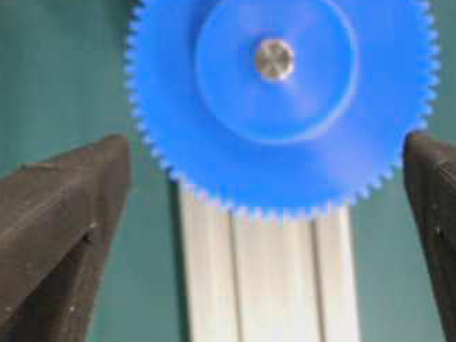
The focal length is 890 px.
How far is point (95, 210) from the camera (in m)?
0.145
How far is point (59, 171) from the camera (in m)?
0.135
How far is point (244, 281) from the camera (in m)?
0.354
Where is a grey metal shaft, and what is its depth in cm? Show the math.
Position in the image: (274, 56)
Edges: (274, 39), (274, 80)
Apparent size = 80 − 39 = 41 px
Actual size ≈ 1.3 cm
Depth = focal length × actual size / apparent size = 890 × 1.3 / 41 = 28.2 cm
